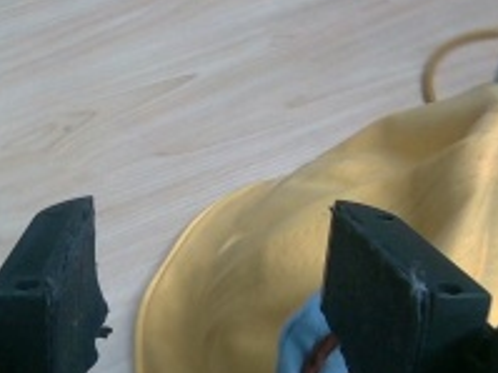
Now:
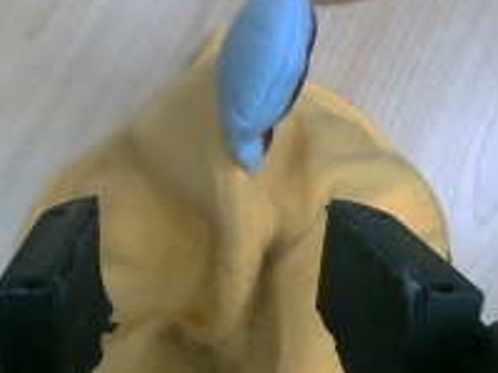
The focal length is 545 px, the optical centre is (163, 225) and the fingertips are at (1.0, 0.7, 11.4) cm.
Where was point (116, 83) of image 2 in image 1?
[334, 153]
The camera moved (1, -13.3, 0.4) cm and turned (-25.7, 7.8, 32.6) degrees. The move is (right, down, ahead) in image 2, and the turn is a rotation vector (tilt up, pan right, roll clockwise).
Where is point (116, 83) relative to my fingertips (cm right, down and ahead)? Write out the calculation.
Match in image 1: (334, 153)
Lens distortion: small
Corrected for the turn = (334, 153) rotated by (25.7, -7.8, -32.6) degrees = (132, -194)
Shift in y = -194 − 83 = -277 px
Pixels from centre = -194 − 225 = -419 px
Depth = (focal length × move down − pixels from centre × move ahead) / shift = (545 × (-13.3) − (-419) × 0.4) / (-277) = (-7248.5 − (-167.6)) / (-277) = -7080.9 / (-277) = 25.6 cm
Right of the camera = (x − centre x) × depth / focal length = (116 − 163) × 25.6 / 545 = -2.2 cm
Down from the camera = (y − centre y) × depth / focal length = (83 − 225) × 25.6 / 545 = -6.7 cm
From the fingertips = (right, down, depth) − fingertips = (-2.2, -6.7, 25.6) − (1.0, 0.7, 11.4) = (-3.2, -7.4, 14.2) cm
Is that point where the fingertips would close? no
